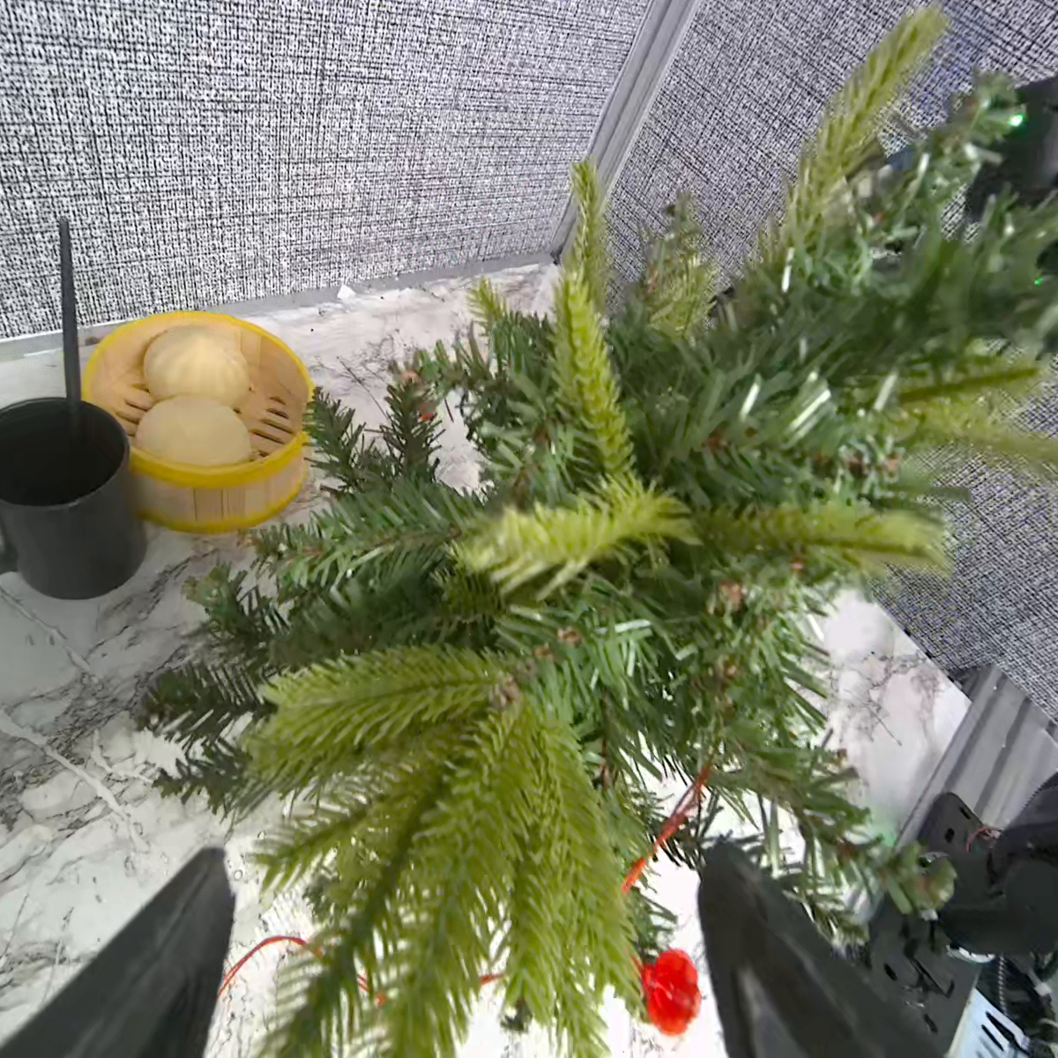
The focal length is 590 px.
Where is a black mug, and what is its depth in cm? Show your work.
Position in the image: (44, 460)
Opposite edges: (20, 574), (39, 399)
Size in pixels = sqrt((39 - 20)^2 + (574 - 399)^2) = 176 px
Actual size ≈ 10.0 cm
Distance from the camera = focal length * actual size / size in pixels = 590 * 10.0 / 176 = 33.5 cm
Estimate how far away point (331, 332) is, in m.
0.60
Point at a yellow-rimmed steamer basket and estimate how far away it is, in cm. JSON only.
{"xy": [191, 497], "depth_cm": 41.1}
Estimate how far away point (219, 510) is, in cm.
42.7
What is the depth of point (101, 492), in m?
0.33
